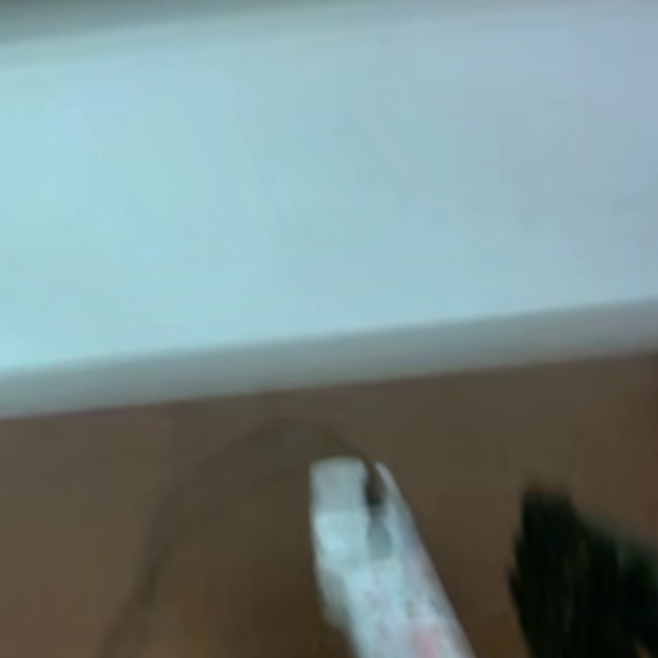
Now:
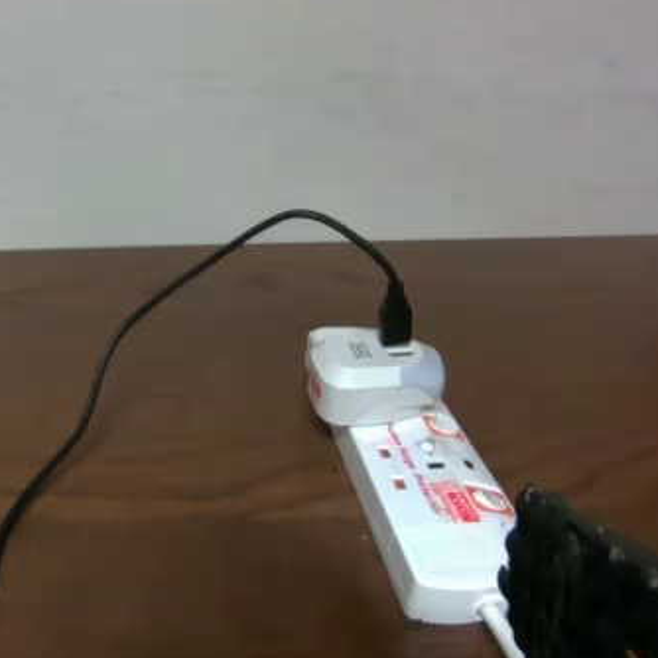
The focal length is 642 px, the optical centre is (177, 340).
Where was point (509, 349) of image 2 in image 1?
[479, 475]
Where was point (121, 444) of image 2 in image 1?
[168, 594]
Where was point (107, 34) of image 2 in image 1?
[127, 209]
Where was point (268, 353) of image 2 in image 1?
[280, 489]
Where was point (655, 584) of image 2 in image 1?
on the gripper
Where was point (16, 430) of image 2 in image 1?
[87, 584]
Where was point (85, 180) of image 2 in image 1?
[116, 318]
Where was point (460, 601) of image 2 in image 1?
out of view
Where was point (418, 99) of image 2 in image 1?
[401, 233]
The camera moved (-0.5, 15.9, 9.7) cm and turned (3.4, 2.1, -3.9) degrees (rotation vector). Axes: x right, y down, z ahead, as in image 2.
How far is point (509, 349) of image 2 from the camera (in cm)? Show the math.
In image 1: (479, 475)
Lens distortion: small
Corrected for the turn = (479, 475) rotated by (-3.4, -2.1, 3.9) degrees = (444, 532)
Disparity in y = 532 − 349 = 183 px
Pixels from centre = 532 − 340 = 192 px
Depth = (focal length × move down − pixels from centre × move ahead) ÷ disparity = (642 × 15.9 − 192 × 9.7) ÷ 183 = (10207.8 − 1862.4) ÷ 183 = 8345.4 ÷ 183 = 45.6 cm
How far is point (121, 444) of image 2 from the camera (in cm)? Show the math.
In image 1: (168, 594)
Lens distortion: small
Corrected for the turn = (168, 594) rotated by (-3.4, -2.1, 3.9) degrees = (125, 638)
Disparity in y = 638 − 444 = 194 px
Pixels from centre = 638 − 340 = 298 px
Depth = (focal length × move down − pixels from centre × move ahead) ÷ disparity = (642 × 15.9 − 298 × 9.7) ÷ 194 = (10207.8 − 2890.6) ÷ 194 = 7317.2 ÷ 194 = 37.7 cm
